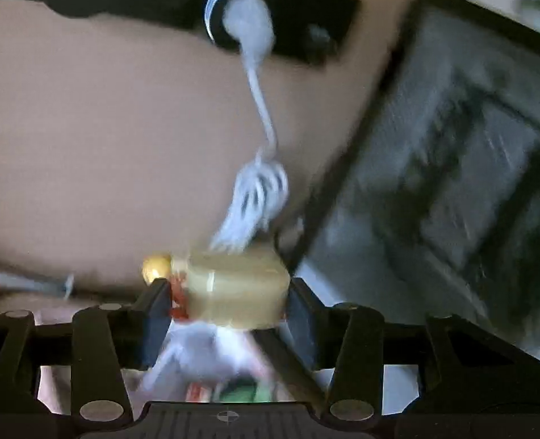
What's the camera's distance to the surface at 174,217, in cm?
44.0cm
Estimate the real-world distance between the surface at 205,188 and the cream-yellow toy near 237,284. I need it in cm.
31.8cm
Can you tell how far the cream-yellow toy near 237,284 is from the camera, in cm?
13.1cm
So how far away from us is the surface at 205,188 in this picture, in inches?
17.3in
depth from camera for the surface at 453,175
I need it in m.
0.327m
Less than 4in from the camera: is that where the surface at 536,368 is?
Yes
